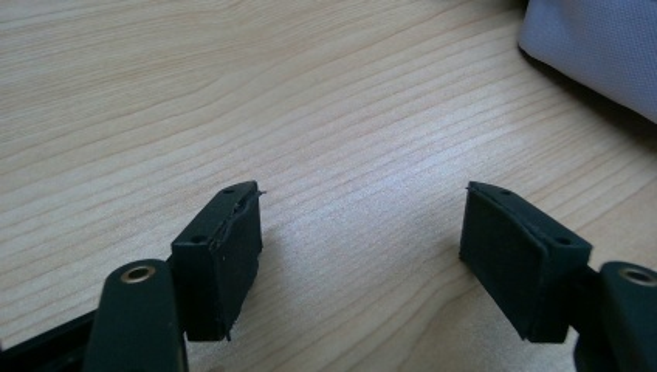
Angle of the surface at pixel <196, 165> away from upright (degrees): 90
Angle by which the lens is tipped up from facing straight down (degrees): 30
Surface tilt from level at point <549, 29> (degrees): 76
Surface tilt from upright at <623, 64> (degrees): 3
